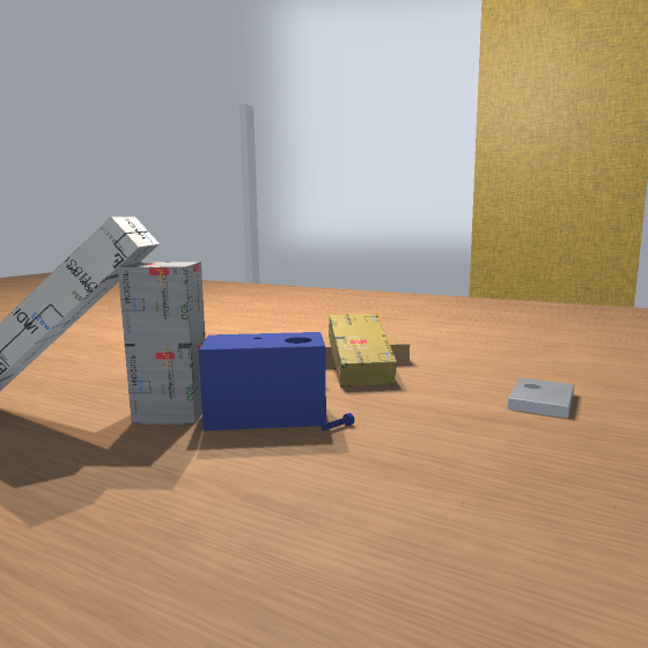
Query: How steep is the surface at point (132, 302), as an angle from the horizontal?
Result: 90°
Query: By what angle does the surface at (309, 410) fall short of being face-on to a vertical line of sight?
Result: 90°
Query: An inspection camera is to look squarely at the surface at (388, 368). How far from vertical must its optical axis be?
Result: 72°
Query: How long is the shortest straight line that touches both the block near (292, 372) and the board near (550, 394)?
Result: 6.2 inches
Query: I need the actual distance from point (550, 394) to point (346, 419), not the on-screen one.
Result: 7.2 inches
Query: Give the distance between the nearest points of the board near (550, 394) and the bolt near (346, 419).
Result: 5.4 inches
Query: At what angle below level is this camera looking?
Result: 11°
